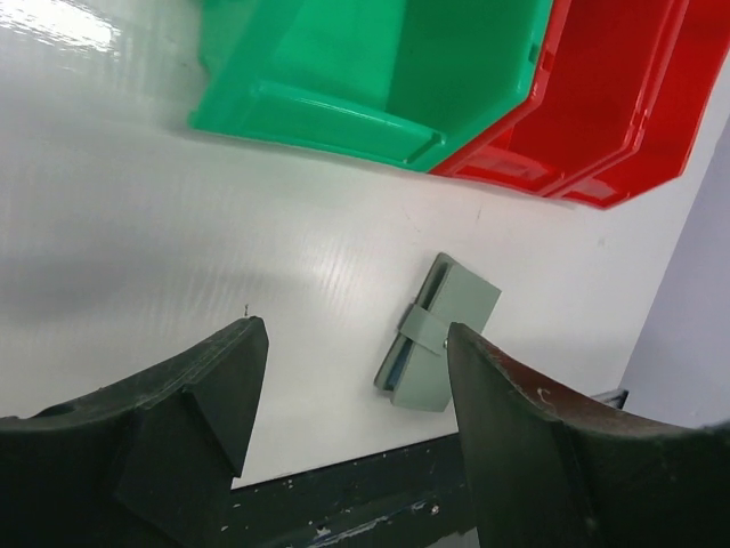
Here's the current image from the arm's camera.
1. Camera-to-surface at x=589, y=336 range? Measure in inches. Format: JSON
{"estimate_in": 21}
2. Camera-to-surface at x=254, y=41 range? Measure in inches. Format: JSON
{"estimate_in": 5}
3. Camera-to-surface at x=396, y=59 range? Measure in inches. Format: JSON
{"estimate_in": 9}
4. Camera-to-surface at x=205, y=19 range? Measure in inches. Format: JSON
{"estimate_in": 7}
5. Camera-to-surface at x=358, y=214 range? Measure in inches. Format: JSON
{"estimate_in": 10}
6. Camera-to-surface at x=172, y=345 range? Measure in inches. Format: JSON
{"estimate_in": 8}
